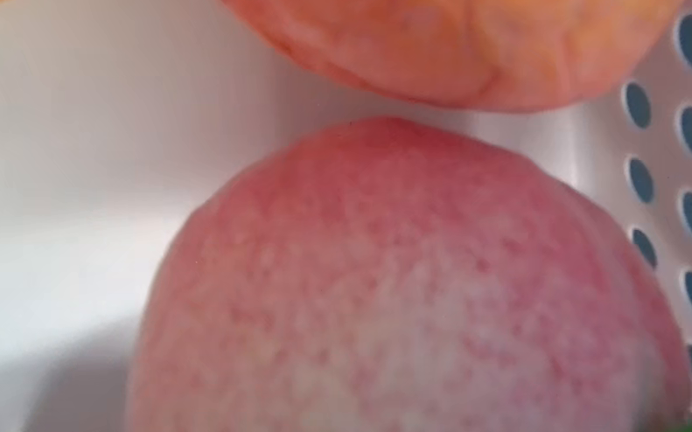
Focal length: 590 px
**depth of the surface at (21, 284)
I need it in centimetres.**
12.0 cm.

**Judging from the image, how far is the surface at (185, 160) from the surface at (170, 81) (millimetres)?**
15 mm.

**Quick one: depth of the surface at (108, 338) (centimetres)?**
12.7 cm.

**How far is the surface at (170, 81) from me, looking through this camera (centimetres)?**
10.8 cm.

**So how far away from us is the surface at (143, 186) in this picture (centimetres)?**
11.6 cm.

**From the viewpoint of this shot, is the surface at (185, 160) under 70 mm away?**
No.

